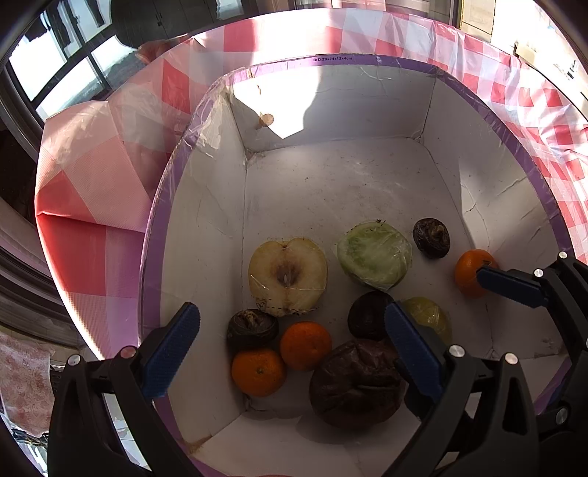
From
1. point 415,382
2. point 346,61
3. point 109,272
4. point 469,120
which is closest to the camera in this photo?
point 415,382

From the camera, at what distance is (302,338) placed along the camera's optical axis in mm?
148

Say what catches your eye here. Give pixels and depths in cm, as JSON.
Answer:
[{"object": "box", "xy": [331, 62], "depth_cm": 17.9}]

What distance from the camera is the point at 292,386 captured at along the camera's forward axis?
0.160 meters

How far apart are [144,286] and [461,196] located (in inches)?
11.32

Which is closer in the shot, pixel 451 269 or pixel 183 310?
pixel 183 310

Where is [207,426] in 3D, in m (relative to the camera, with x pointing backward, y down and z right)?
(-0.097, 0.114, -0.053)

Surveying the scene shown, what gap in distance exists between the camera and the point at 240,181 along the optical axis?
9.52 inches

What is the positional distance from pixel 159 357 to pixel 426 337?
10.5cm

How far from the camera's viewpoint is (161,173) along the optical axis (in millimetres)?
151

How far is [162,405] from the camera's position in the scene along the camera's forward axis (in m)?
0.073

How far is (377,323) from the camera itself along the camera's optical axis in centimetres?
15.2

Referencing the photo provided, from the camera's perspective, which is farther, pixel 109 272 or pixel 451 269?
pixel 451 269

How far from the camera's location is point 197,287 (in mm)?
136

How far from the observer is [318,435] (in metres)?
0.114

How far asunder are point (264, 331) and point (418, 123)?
0.967 ft

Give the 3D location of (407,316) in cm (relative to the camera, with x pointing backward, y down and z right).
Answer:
(-8.9, 3.4, 5.1)

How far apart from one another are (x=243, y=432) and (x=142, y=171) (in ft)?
0.621
